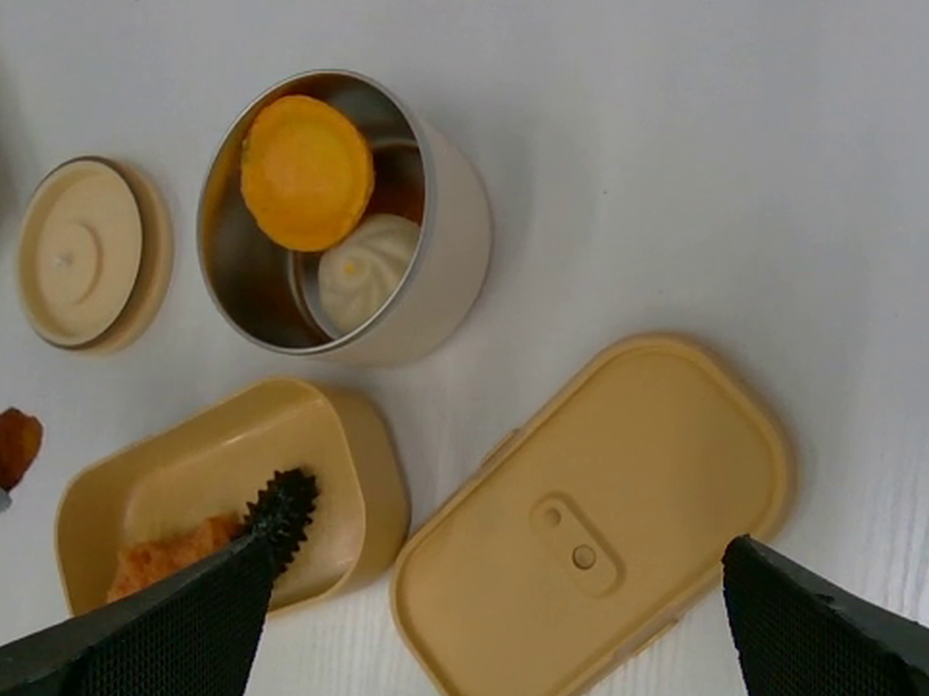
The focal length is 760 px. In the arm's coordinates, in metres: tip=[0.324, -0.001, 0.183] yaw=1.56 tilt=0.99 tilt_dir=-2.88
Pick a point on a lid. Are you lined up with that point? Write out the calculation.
Lid: at (595, 525)
Spot straight below the gripper: (655, 523)
Offset right in the image ≈ -0.025 m
Offset up in the image ≈ -0.001 m
Image right, in the arm's axes = (cos(yaw), sin(yaw)) = (cos(1.56), sin(1.56)) = (0.011, 1.000)
Image up, in the arm's axes = (-sin(yaw), cos(yaw)) = (-1.000, 0.011)
Move = offset right × image right + offset up × image up = -0.025 × (0.011, 1.000) + (-0.001) × (-1.000, 0.011) = (0.001, -0.025) m
New position = tip + move = (0.324, -0.001) + (0.001, -0.025) = (0.325, -0.026) m
Distance to move = √(0.001² + (-0.025)²) = 0.025 m
Lined up (within 0.02 m)? 0.025 ≥ 0.02, so no
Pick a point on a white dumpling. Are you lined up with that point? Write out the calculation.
White dumpling: at (364, 268)
Spot straight below the gripper: (655, 523)
Offset right in the image ≈ -0.114 m
Offset up in the image ≈ 0.105 m
Image right, in the arm's axes = (cos(yaw), sin(yaw)) = (cos(1.56), sin(1.56)) = (0.011, 1.000)
Image up, in the arm's axes = (-sin(yaw), cos(yaw)) = (-1.000, 0.011)
Move = offset right × image right + offset up × image up = -0.114 × (0.011, 1.000) + 0.105 × (-1.000, 0.011) = (-0.106, -0.113) m
New position = tip + move = (0.324, -0.001) + (-0.106, -0.113) = (0.218, -0.114) m
Distance to move = √((-0.106)² + (-0.113)²) = 0.155 m
Lined up (within 0.02 m)? 0.155 ≥ 0.02, so no
